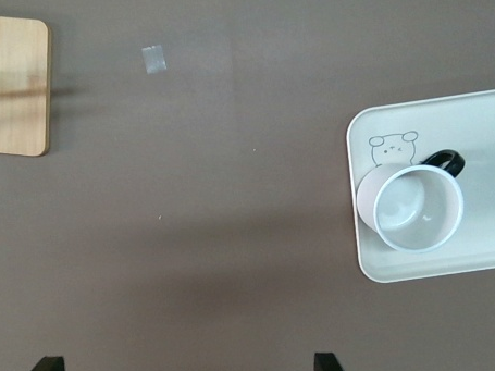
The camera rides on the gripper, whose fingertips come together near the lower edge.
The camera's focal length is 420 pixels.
Input: Along the tool's pointing axis, how far past the tip is the cup (cm)? Answer in a sentence.
Output: Projected onto the approach axis, the distance from the fingertips to the cup comes to 36.7 cm.
Input: How far do I need to slide sideways to line up with the black loop handle (cm)? Answer in a sentence.
Output: Relative to the jaws, the side-to-side position of the black loop handle is 27.9 cm to the right.
Input: how much up/down does the arm need to go, in the gripper's frame, to face the black loop handle straight on
[cm] Answer in a sentence.
Output: The vertical component of the black loop handle's offset from the gripper axis, in the wrist image, is 8.7 cm up.
Input: Would the hand remain short of the black loop handle following a 10 cm forward move along its axis? Write 1 for yes and 0 for no.
Output: 1
